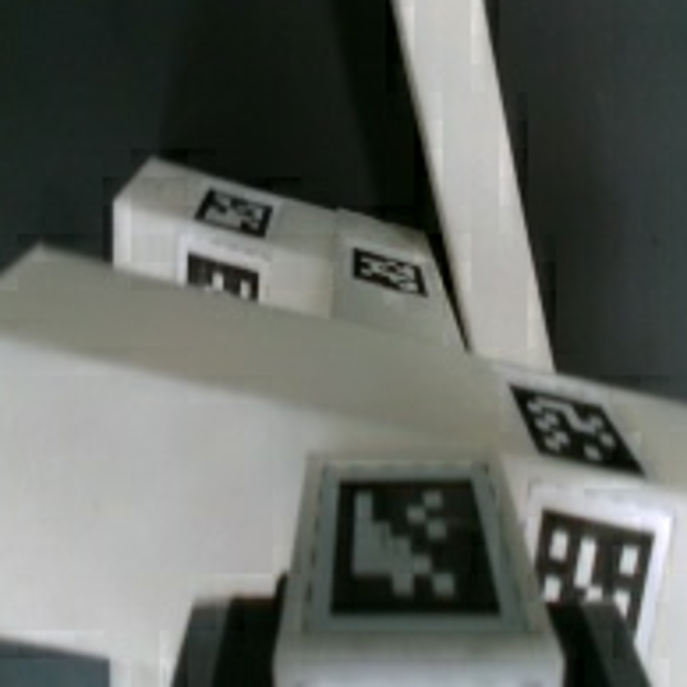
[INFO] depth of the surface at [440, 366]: 4.3 inches.
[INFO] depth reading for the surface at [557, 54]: 6.8 inches.
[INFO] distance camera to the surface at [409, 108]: 6.9 inches.
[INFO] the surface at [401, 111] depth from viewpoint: 7.0 inches.
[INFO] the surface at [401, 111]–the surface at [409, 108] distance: 0.1 inches.
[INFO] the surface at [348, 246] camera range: 6.3 inches.
